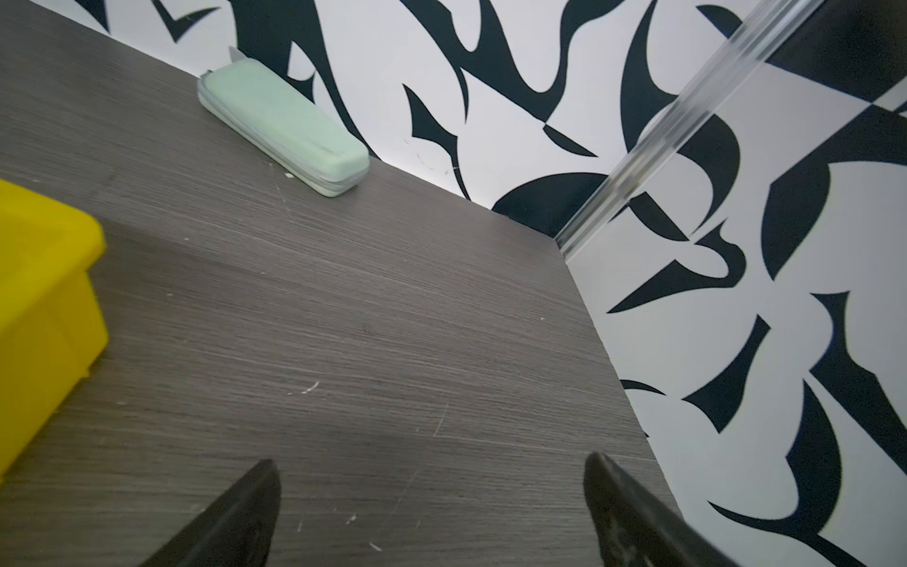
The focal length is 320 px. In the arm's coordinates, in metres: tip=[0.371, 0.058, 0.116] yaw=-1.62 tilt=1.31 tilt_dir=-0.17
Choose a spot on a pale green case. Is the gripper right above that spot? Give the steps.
Pale green case: at (243, 93)
Where the gripper would land: (353, 538)
Error right in the picture ≈ -0.172 m
Error up in the picture ≈ 0.302 m
Picture right, in the arm's axes = (cos(yaw), sin(yaw)) = (cos(-1.62), sin(-1.62)) = (-0.049, -0.999)
Picture up, in the arm's axes = (-sin(yaw), cos(yaw)) = (0.999, -0.049)
Move = error right × picture right + error up × picture up = -0.172 × (-0.049, -0.999) + 0.302 × (0.999, -0.049) = (0.310, 0.157) m
Target = tip + move = (0.371, 0.058) + (0.310, 0.157) = (0.681, 0.215) m
Length of the move = √(0.310² + 0.157²) = 0.347 m
Lined up (within 0.02 m)? 0.347 ≥ 0.02, so no
